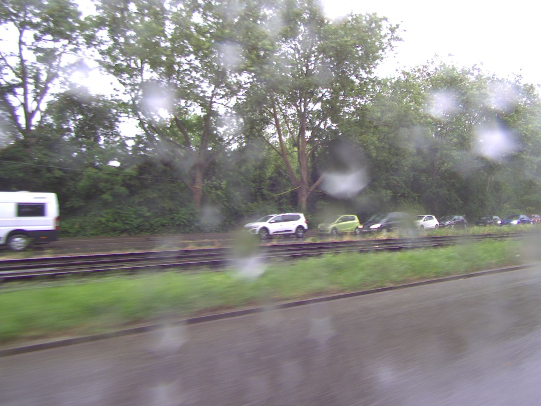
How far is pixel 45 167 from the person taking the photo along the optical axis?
65.2 ft

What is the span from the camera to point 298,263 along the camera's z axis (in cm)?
615

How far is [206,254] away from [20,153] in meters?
15.5

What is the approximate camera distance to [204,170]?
30995mm

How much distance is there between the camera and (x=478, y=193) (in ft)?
158

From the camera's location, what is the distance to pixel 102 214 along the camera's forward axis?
22.1 meters

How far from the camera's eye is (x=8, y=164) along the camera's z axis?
1859 centimetres

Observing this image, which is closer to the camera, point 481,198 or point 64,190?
point 64,190

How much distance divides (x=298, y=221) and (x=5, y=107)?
62.5 ft

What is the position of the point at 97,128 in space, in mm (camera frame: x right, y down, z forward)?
(-18420, -7604, 36496)

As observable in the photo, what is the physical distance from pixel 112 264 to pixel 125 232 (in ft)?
50.4

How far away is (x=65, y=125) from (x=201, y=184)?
40.6 ft

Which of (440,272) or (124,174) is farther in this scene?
(124,174)

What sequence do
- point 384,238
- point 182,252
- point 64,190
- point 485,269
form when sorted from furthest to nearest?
1. point 64,190
2. point 384,238
3. point 182,252
4. point 485,269

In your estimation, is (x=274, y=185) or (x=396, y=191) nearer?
(x=274, y=185)

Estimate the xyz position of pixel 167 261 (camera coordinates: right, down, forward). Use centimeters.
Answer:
(-269, 146, 882)

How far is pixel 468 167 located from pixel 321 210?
25811 millimetres

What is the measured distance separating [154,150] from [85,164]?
5.00 meters

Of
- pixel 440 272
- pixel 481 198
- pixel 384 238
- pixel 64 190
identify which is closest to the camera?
pixel 440 272

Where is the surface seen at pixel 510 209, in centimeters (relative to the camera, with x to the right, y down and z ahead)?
(4464, 117, 6014)

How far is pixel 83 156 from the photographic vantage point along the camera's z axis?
2357cm

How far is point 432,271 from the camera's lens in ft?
23.3

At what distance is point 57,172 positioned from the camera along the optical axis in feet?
65.8
